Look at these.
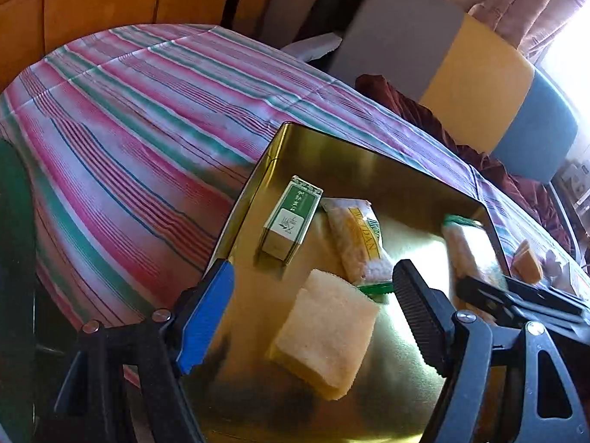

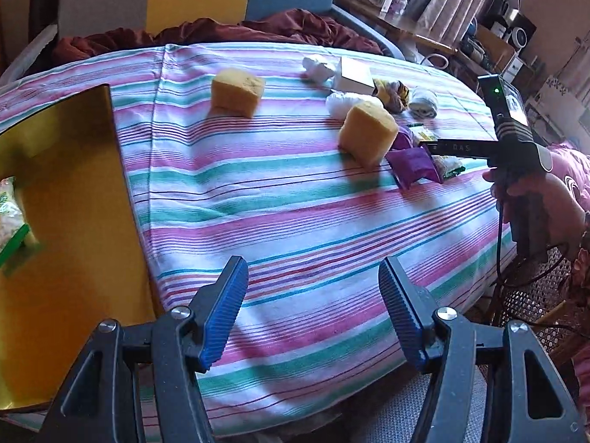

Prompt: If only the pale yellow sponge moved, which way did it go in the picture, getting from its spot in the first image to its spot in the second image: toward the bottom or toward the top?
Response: toward the top

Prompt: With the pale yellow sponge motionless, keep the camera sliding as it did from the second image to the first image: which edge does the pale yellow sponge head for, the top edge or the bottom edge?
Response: the bottom edge

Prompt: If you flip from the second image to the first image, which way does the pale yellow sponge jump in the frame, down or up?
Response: down

